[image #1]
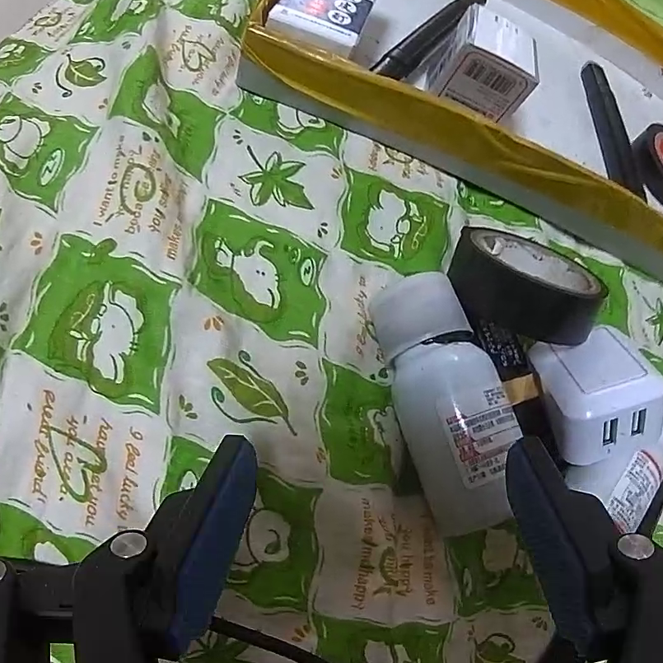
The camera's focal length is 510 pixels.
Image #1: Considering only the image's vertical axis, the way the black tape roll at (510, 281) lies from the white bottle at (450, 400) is up.
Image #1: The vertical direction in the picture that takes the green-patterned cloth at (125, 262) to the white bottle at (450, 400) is down.
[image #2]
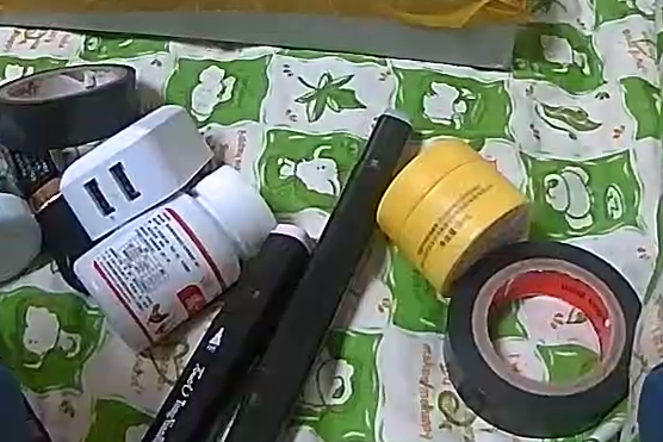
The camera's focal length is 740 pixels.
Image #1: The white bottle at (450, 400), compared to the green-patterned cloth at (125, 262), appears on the right side in the image.
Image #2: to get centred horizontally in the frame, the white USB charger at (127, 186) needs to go right.
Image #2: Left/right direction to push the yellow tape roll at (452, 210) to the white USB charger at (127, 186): left.
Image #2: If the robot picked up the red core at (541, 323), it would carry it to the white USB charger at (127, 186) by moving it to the left in the frame.
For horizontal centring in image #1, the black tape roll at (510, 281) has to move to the left.
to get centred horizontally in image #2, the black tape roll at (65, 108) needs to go right.
